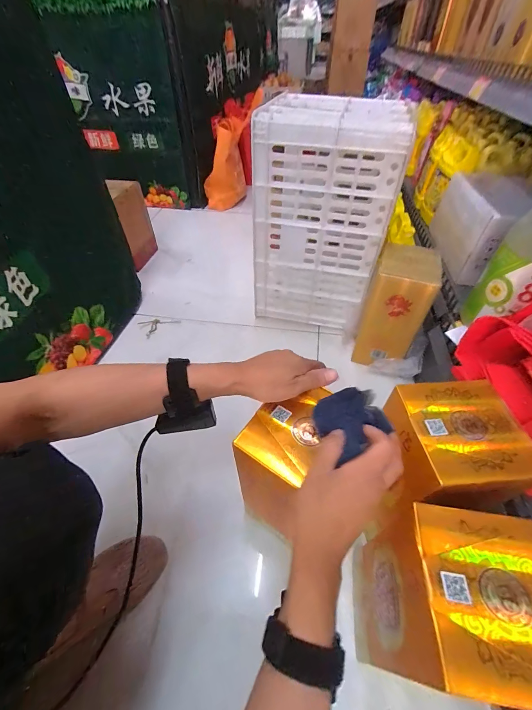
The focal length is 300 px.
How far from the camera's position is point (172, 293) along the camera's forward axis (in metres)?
1.064

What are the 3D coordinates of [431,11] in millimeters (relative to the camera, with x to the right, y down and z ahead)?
(831, -1724, 1502)

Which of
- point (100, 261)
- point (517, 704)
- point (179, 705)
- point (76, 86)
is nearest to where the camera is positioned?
point (517, 704)

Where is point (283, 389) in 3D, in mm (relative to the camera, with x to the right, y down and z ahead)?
(21, 40, 349)

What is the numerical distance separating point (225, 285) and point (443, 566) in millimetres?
1005

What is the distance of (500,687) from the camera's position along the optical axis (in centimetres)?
21.5

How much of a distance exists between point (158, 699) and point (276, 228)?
85.8 cm

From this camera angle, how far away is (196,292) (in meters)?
1.080

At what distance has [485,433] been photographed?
0.352 metres

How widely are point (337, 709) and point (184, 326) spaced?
2.843ft

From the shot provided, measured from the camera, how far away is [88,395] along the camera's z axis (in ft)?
0.950

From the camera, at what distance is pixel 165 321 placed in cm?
94.8

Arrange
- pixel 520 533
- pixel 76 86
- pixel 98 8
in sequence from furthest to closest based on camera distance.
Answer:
pixel 76 86 > pixel 98 8 > pixel 520 533

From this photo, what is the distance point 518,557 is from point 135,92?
1.828 m

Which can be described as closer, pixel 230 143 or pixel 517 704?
pixel 517 704

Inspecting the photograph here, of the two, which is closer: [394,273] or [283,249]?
[394,273]

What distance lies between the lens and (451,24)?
127.9 centimetres

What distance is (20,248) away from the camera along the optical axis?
572 mm

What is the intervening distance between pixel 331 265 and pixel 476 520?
0.621 m

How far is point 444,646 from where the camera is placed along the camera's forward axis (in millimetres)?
230

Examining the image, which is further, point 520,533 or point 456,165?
point 456,165

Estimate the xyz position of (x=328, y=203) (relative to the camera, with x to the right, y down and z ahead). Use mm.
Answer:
(138, -336, 666)

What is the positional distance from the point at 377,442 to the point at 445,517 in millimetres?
98
